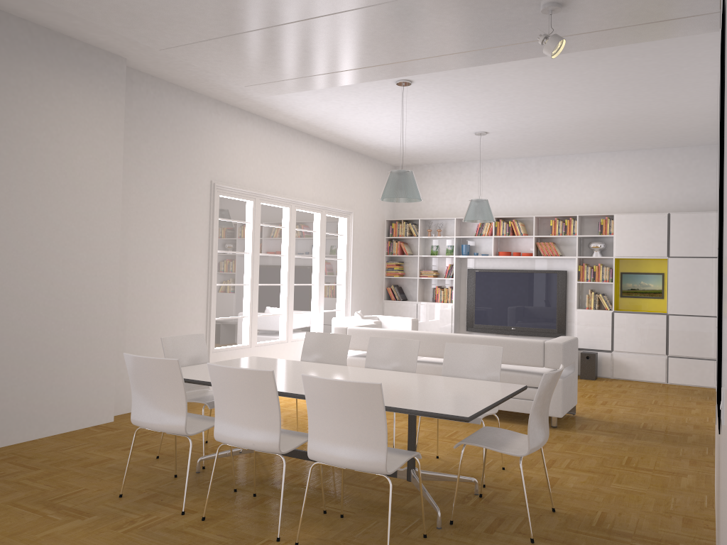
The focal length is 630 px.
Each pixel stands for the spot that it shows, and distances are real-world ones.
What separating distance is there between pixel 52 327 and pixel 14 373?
485 mm

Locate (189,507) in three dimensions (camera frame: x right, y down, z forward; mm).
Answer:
(-1074, 1527, 3879)

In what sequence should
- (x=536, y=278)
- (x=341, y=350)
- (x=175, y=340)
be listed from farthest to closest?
(x=536, y=278), (x=341, y=350), (x=175, y=340)

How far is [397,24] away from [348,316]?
619 cm

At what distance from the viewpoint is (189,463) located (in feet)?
12.5

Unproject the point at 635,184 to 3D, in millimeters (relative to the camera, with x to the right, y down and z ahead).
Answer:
(4209, -1152, 9730)

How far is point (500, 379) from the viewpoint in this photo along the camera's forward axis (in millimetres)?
6393

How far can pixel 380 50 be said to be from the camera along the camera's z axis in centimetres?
523

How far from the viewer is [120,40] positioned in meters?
5.62

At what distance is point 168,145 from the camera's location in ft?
22.4

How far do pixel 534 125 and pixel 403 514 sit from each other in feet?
19.6

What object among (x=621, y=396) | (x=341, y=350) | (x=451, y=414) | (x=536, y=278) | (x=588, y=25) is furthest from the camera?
(x=536, y=278)

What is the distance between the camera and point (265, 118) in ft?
27.3

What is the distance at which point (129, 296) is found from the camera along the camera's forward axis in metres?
6.39

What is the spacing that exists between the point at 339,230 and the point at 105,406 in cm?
499

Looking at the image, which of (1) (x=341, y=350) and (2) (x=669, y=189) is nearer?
(1) (x=341, y=350)

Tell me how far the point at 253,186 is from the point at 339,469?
440 cm

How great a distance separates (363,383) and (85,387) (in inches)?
145

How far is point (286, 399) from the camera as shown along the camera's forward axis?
7289mm

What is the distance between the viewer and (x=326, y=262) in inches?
384

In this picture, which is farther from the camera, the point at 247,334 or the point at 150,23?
the point at 247,334

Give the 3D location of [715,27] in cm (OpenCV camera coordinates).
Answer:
(256, -169, 458)

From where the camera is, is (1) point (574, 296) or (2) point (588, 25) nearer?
(2) point (588, 25)
